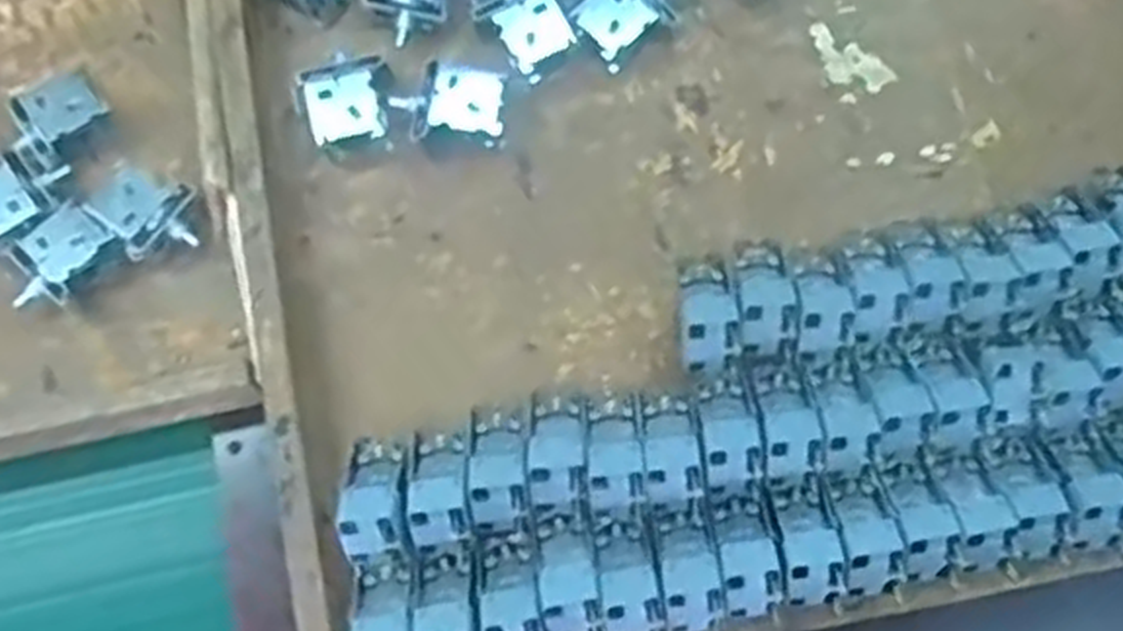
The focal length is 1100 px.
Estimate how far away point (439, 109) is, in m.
0.495
